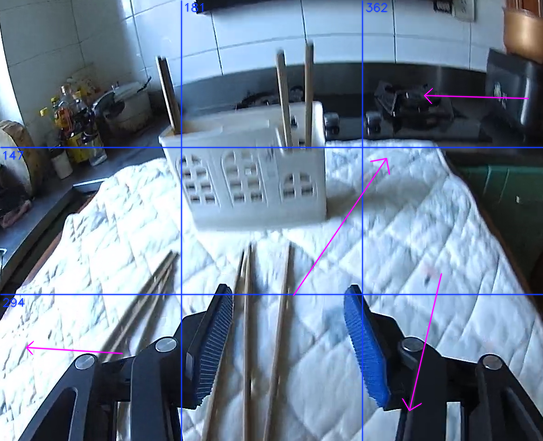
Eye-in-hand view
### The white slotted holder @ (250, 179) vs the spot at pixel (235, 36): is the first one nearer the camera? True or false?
True

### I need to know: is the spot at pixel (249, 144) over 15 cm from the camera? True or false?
True

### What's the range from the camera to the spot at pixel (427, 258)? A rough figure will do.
The depth is 29 cm.

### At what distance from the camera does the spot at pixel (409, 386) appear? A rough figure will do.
Around 6 cm.

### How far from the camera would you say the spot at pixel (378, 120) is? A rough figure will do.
64 cm from the camera.

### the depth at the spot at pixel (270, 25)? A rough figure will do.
85 cm.

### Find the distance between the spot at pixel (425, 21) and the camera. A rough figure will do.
Looks like 73 cm.

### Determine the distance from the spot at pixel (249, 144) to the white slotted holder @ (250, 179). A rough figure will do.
Around 5 cm, point to point.

